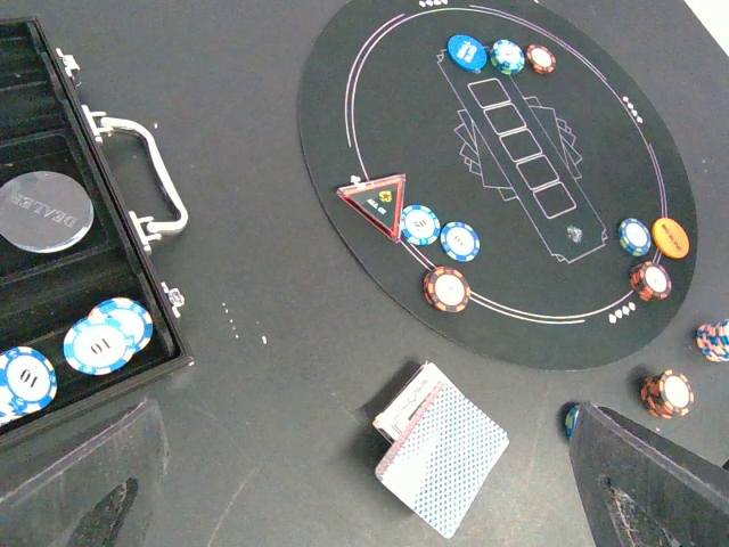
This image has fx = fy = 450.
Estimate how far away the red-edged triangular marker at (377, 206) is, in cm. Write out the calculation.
Real span ~ 4.9 cm
Opposite edges: (349, 204), (401, 208)
Span in pixels = sqrt((401 - 349)**2 + (208 - 204)**2) = 52 px
Depth = focal length * real span / span in pixels = 450 * 4.9 / 52 = 42.4 cm
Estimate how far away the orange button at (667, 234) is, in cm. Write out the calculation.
Real span ~ 5.0 cm
Opposite edges: (656, 221), (685, 255)
Span in pixels = sqrt((685 - 656)**2 + (255 - 221)**2) = 45 px
Depth = focal length * real span / span in pixels = 450 * 5.0 / 45 = 50.0 cm
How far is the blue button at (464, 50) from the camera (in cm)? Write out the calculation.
Real span ~ 4.9 cm
Opposite edges: (450, 38), (483, 66)
Span in pixels = sqrt((483 - 450)**2 + (66 - 38)**2) = 43 px
Depth = focal length * real span / span in pixels = 450 * 4.9 / 43 = 51.3 cm
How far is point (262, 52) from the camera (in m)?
0.432
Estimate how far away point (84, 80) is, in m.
0.372
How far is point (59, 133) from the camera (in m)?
0.328
